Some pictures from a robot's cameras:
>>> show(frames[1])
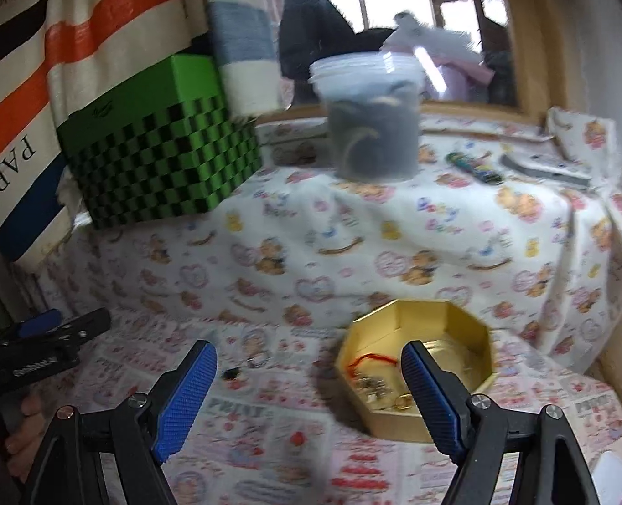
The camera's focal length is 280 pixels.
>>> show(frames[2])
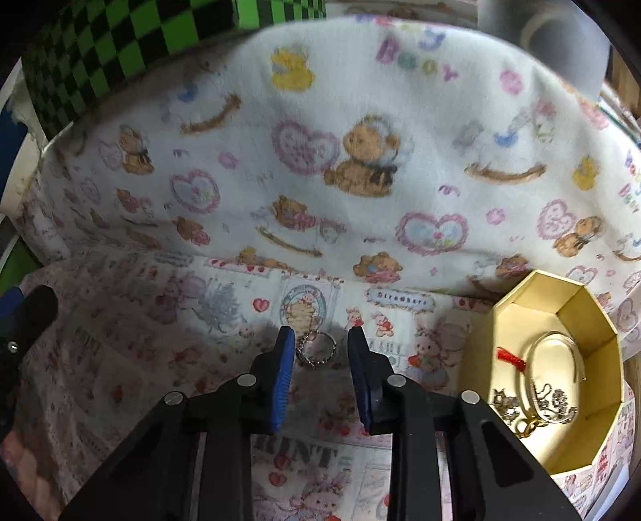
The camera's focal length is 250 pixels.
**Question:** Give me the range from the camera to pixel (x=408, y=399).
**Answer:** 6.3 cm

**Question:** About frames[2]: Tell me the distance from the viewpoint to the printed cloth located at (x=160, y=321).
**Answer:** 14.3 cm

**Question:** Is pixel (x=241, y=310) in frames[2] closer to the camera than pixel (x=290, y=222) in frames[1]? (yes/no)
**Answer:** Yes

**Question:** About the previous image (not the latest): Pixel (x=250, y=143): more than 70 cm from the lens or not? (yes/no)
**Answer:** No

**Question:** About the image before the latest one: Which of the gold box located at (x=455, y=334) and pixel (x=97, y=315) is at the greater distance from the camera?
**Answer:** The gold box located at (x=455, y=334)

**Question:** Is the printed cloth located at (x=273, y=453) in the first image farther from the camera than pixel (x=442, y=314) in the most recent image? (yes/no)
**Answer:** Yes

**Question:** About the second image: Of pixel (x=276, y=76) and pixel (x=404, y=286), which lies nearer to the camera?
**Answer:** Pixel (x=276, y=76)

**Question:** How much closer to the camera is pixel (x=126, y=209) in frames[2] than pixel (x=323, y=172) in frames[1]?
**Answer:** 10.5 cm

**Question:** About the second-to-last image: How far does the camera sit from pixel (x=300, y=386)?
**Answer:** 22.2 cm

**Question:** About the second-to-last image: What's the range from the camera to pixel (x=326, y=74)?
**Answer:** 18.4 cm

